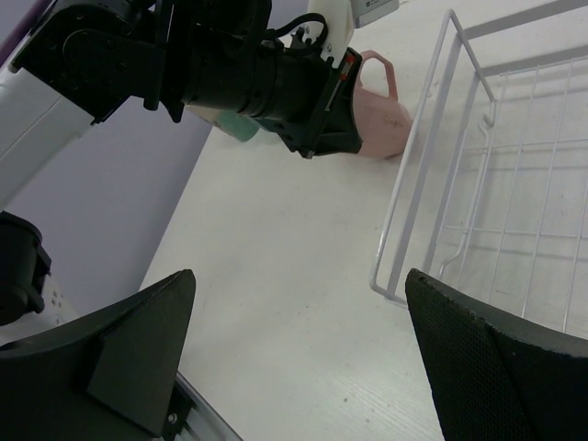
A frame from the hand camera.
Question: If the camera panned right, would the rack seen at [487, 210]'s distance from the centre of the view grow?
(1) yes
(2) no
Answer: 2

Question: If I nudge the pink mug seen at [382, 119] horizontally to decrease its separation from the gripper, does it move right or left?
(1) left
(2) right
Answer: 1

